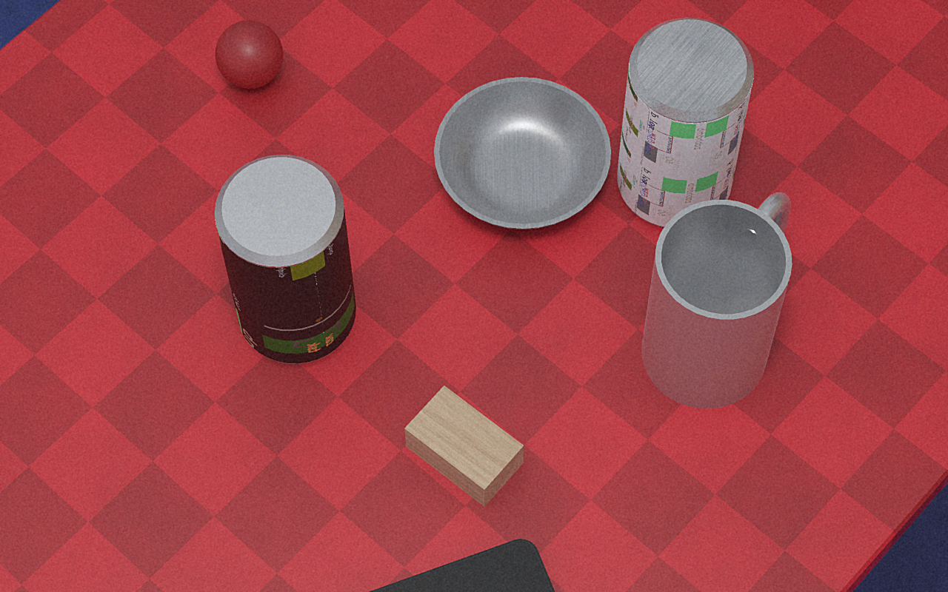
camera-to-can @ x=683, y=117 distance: 1107 mm
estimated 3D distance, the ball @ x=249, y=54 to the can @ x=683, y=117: 271 mm
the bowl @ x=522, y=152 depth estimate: 1233 mm
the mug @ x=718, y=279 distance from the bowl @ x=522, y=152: 145 mm
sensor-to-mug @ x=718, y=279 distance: 1167 mm
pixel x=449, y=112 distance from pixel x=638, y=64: 143 mm
